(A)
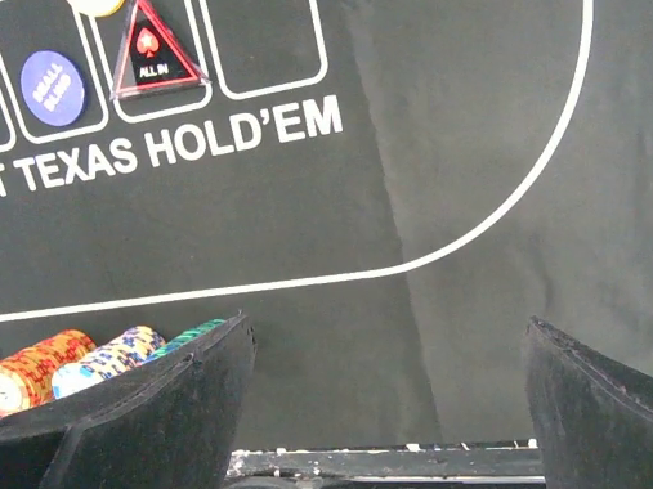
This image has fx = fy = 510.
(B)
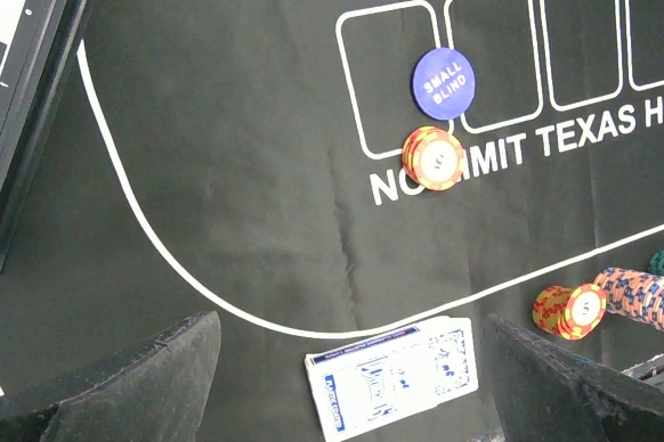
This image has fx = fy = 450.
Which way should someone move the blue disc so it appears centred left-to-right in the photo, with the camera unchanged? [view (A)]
Right
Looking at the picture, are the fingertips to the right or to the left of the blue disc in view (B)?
Left
